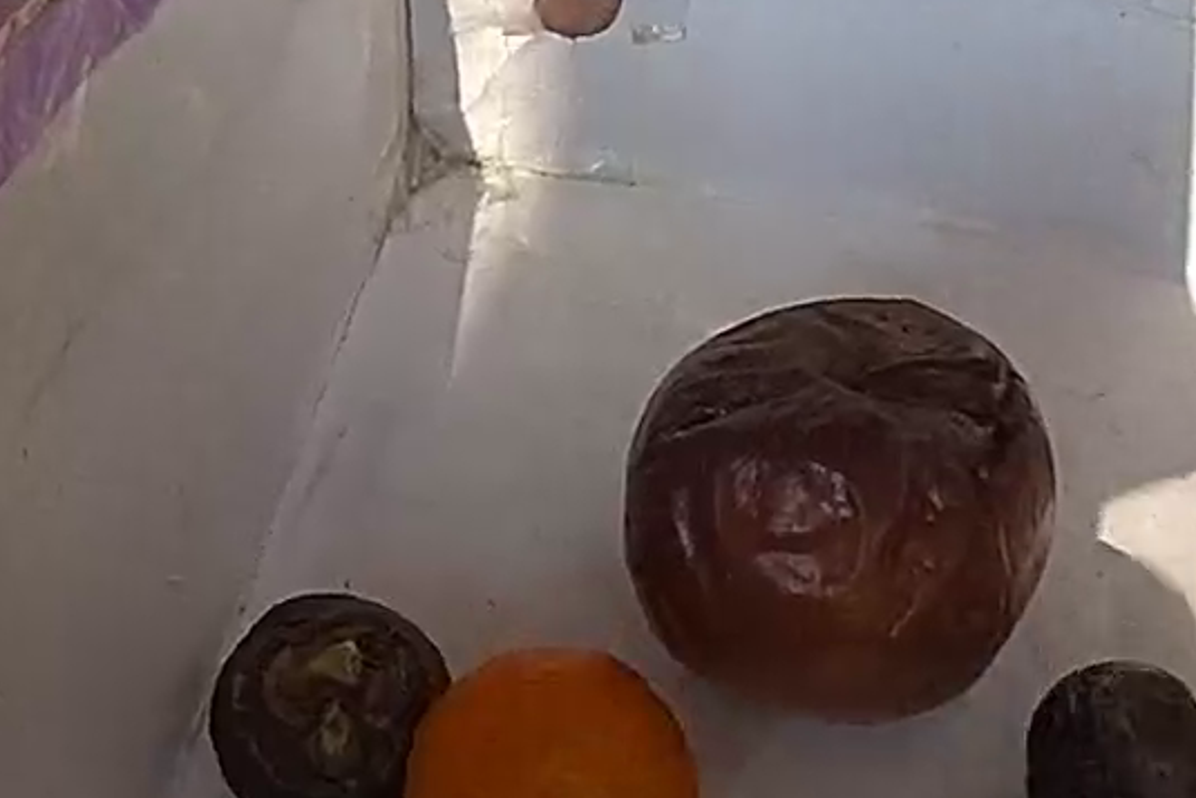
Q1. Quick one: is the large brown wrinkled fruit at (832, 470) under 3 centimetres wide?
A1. no

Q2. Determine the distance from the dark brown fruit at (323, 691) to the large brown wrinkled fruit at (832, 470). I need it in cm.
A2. 8.2 centimetres

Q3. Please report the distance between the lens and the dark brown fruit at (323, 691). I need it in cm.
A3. 20.4 centimetres

